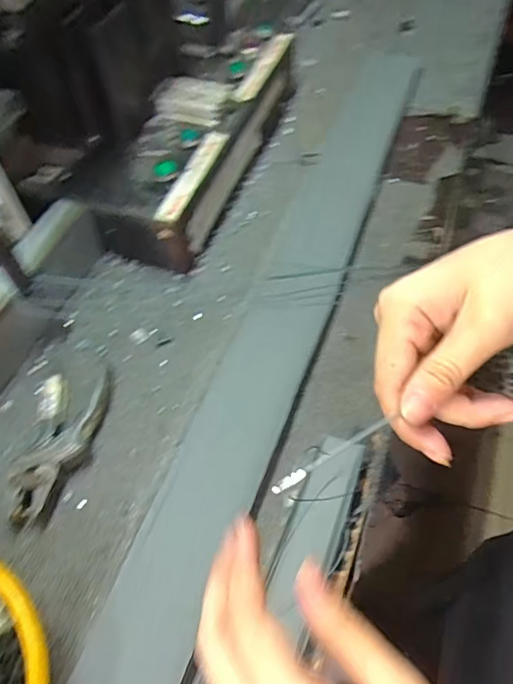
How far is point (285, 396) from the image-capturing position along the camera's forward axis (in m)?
0.506

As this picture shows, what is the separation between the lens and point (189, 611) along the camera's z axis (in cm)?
41.4

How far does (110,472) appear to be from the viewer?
1.549 feet

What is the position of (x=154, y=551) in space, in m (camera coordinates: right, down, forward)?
(-0.093, 0.191, 0.429)

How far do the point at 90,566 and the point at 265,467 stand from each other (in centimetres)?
18.0

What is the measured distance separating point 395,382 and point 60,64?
0.611 meters

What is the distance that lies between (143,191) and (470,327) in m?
0.491

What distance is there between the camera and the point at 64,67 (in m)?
0.627

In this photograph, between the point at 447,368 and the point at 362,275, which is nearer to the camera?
the point at 447,368

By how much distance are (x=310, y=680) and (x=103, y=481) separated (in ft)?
1.144

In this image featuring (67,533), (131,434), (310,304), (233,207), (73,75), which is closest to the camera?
(67,533)

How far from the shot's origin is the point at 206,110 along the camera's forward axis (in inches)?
27.11

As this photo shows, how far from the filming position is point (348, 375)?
0.531m

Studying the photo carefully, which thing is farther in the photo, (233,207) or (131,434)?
(233,207)

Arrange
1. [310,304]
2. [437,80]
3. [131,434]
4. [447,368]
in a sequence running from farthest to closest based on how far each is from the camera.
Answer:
[437,80] → [310,304] → [131,434] → [447,368]

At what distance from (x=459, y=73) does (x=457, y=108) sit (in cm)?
28.2

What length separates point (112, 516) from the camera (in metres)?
0.446

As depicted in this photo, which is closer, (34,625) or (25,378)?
(34,625)

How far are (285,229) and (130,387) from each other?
1.037 feet

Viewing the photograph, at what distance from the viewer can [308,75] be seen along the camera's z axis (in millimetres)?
1003

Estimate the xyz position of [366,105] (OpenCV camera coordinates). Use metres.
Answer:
(0.218, -0.462, 1.010)

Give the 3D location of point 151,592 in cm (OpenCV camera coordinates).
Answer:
(-9.3, 22.3, 41.5)

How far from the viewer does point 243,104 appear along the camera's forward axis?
2.477 ft
